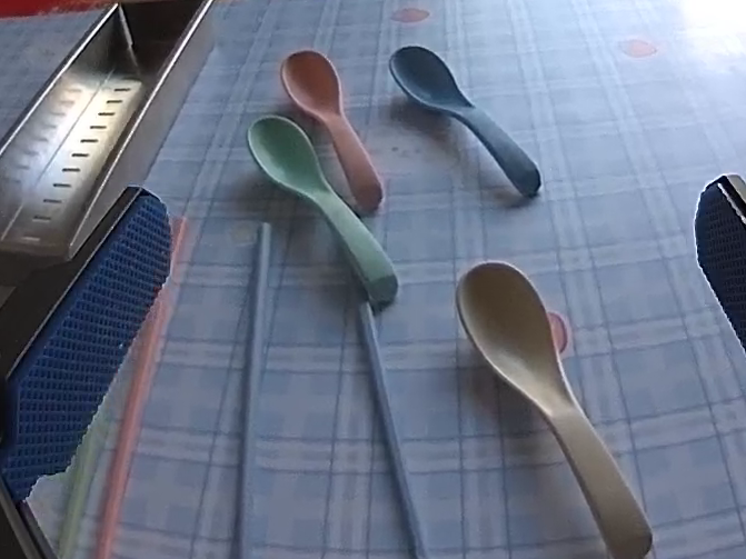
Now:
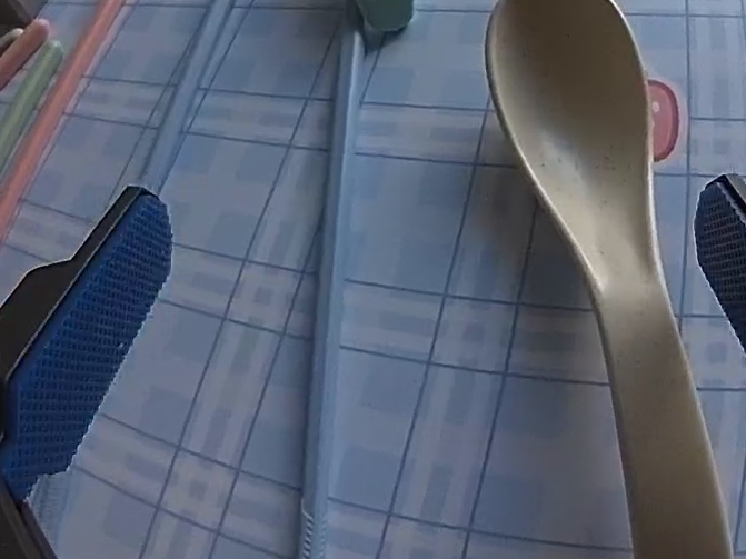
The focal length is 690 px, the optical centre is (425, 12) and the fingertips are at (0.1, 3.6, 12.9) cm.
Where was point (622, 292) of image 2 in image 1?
[561, 416]
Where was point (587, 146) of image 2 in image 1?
[522, 349]
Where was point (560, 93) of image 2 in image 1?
[500, 325]
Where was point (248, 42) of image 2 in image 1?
[287, 312]
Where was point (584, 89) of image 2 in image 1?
[513, 321]
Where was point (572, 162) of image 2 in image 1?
[514, 359]
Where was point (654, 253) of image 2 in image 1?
[571, 396]
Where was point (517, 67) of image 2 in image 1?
[476, 314]
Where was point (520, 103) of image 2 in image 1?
[479, 332]
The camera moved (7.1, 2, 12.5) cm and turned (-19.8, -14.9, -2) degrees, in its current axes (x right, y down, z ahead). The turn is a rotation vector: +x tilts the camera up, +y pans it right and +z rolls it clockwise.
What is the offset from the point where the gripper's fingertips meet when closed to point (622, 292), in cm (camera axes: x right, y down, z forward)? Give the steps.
Same point in image 1: (561, 416)
Lens distortion: too large to triangulate
Depth by eye ≈ 11.5 cm
Right of the camera ≈ 3.6 cm
Down from the camera ≈ 5.1 cm
From the fingertips = (right, down, depth) - fingertips = (3.6, 5.1, 11.5) - (0.1, 3.6, 12.9) = (3.5, 1.5, -1.4) cm
Between the fingers? maybe
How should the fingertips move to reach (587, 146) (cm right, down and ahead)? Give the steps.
Same point in image 1: (522, 349)
Lens distortion: large, but it mostly cancels out here
Without the rotation = (522, 349) rotated by (19.8, 14.9, 2) degrees = (690, 105)
Disparity in x = 690 - 587 = 103 px
Pixels from centre = 690 - 425 = 265 px
Depth = (focal length × move right - pixels from centre × move ahead) / disparity = (690 × 7.1 - 265 × 12.5) / 103 = (4899 - 3312.5) / 103 = 1586.5 / 103 = 15.4 cm
Right of the camera = (x - centre x) × depth / focal length = (587 - 425) × 15.4 / 690 = 3.6 cm
Down from the camera = (y - centre y) × depth / focal length = (146 - 12) × 15.4 / 690 = 3.0 cm
From the fingertips = (right, down, depth) - fingertips = (3.6, 3.0, 15.4) - (0.1, 3.6, 12.9) = (3.5, -0.6, 2.5) cm
Between the fingers? no
